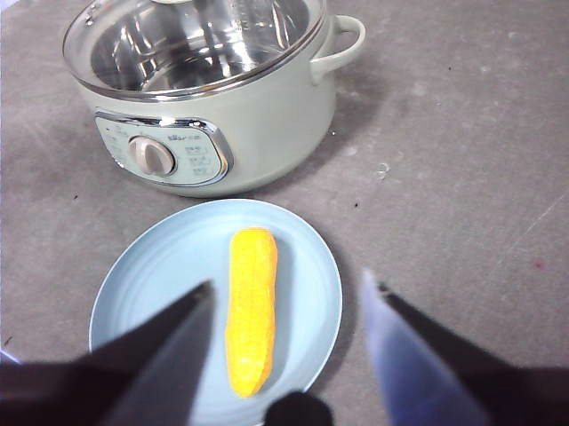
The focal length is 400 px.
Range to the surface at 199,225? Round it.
0.38 m.
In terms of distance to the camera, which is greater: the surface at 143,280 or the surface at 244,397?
The surface at 143,280.
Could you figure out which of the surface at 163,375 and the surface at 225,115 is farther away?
The surface at 225,115.
